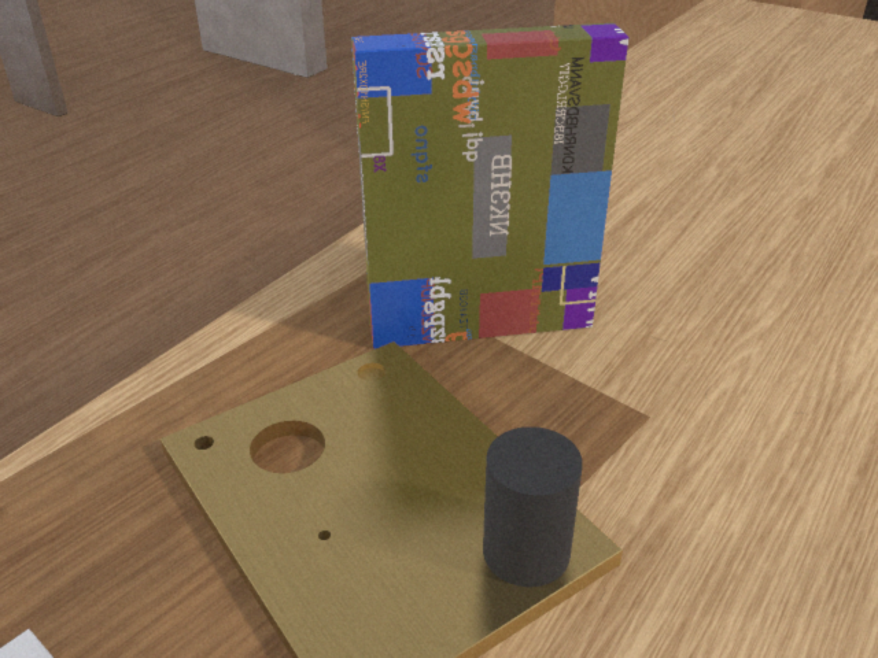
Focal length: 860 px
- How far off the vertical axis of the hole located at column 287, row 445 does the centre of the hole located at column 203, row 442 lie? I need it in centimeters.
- 4.5 centimeters
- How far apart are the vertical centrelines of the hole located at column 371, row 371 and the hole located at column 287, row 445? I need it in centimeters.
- 7.5 centimeters
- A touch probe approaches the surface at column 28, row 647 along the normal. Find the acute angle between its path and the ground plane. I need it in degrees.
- 90°
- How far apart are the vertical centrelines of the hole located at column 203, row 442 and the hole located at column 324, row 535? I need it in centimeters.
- 9.6 centimeters
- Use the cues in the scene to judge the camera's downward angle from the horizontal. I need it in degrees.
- 36°
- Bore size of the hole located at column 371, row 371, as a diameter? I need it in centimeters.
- 1.7 centimeters
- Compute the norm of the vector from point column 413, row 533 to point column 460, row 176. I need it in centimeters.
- 19.9 centimeters
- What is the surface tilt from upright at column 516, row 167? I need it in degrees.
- 0°
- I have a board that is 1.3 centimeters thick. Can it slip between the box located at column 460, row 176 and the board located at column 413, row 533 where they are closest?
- no
